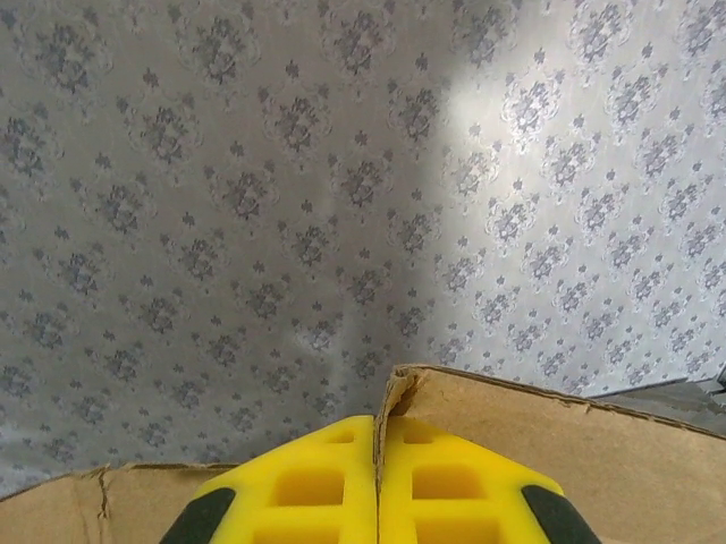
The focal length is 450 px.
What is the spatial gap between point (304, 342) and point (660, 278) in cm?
50.3

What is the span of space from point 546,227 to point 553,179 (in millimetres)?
61

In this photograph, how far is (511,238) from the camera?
20.83 inches

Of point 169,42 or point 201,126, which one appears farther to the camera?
point 201,126

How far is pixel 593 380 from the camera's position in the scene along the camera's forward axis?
2.377ft

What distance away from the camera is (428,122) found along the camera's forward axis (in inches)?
16.96

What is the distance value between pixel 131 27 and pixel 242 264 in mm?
230

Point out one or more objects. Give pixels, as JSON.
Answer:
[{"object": "paper box", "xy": [567, 436]}]

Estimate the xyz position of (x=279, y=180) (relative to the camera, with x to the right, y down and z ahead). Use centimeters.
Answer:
(-8.6, -8.9, 43.2)

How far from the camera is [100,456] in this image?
589mm

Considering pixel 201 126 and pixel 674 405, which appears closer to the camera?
pixel 201 126

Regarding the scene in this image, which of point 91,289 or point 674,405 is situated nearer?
point 91,289

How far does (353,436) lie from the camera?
0.262 feet

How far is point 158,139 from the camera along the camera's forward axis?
38.9cm

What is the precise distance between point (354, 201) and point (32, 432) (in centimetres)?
49.0

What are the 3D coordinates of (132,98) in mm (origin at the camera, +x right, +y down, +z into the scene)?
(-197, -145, 367)

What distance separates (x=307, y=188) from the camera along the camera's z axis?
1.451 ft

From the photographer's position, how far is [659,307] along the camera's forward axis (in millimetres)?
657
